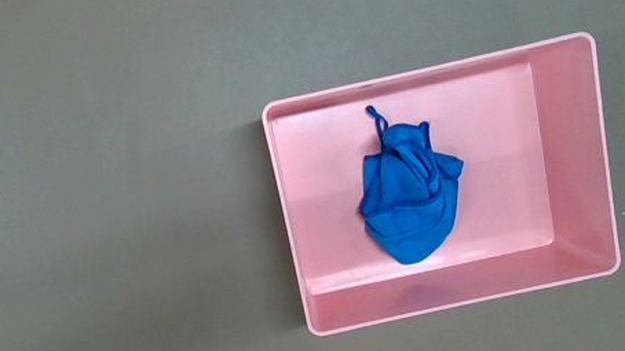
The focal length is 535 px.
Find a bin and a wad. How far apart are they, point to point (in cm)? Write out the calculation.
Bin: at (449, 289), depth: about 58.4 cm
Wad: at (408, 195), depth: about 59.6 cm
Offset in the image plane: about 11.2 cm
Depth offset = 59.6 - 58.4 = 1.2 cm
Straight-line distance = sqrt(offset in the image plane^2 + depth offset^2) = sqrt(11.2^2 + 1.2^2) = 11.3 cm
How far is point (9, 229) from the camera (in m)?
0.634
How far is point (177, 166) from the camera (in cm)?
61.8
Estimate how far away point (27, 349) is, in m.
0.659
